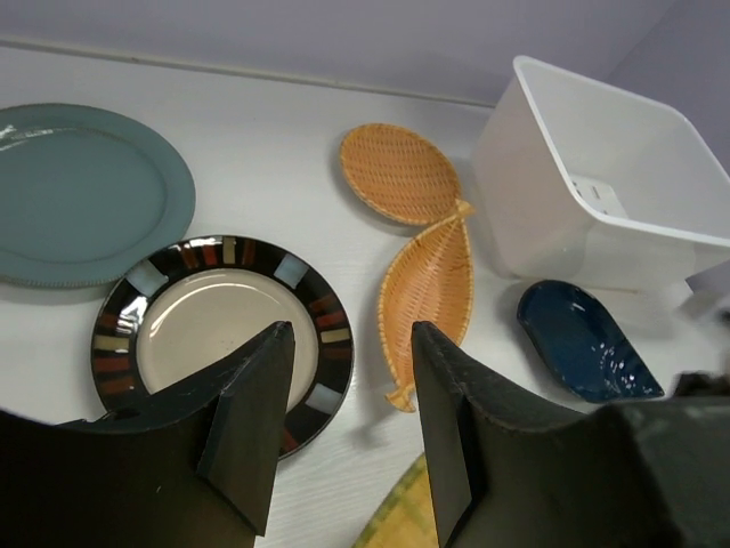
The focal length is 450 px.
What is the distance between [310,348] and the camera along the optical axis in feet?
1.402

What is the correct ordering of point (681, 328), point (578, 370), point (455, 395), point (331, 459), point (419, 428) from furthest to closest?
1. point (681, 328)
2. point (578, 370)
3. point (419, 428)
4. point (331, 459)
5. point (455, 395)

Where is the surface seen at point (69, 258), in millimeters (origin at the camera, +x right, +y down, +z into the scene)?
(-261, -19, 386)

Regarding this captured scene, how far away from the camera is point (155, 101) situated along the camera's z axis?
1.724 ft

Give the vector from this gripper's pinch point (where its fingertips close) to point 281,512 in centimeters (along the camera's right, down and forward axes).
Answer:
(-6.4, 17.1, 20.9)

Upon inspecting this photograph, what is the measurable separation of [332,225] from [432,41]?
1.204 ft

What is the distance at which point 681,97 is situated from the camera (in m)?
0.750

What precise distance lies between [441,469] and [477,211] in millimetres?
576

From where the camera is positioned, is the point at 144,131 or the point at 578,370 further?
the point at 578,370

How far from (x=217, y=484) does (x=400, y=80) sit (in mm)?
748

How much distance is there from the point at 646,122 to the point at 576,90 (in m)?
0.148

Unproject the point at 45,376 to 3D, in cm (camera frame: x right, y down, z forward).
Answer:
(-25.1, 7.4, 34.3)

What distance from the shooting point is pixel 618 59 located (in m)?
0.835

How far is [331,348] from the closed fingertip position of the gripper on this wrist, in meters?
0.283

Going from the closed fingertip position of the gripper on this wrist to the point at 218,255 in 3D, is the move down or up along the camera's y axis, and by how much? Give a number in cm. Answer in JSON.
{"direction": "up", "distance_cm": 4.1}

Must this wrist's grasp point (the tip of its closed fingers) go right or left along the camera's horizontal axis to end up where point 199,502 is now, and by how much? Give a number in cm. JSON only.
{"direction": "left", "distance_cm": 2.1}

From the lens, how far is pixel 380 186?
576mm

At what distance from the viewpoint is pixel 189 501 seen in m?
0.067

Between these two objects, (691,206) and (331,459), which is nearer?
(331,459)

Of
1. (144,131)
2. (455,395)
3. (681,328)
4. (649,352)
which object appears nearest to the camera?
(455,395)

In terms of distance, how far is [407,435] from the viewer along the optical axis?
1.413 ft

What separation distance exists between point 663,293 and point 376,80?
1.869 ft

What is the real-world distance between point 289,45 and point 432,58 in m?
0.235

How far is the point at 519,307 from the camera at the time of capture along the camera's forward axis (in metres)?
0.535

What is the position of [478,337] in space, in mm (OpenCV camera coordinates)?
(130, 67, 524)

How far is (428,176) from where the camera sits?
0.618 metres
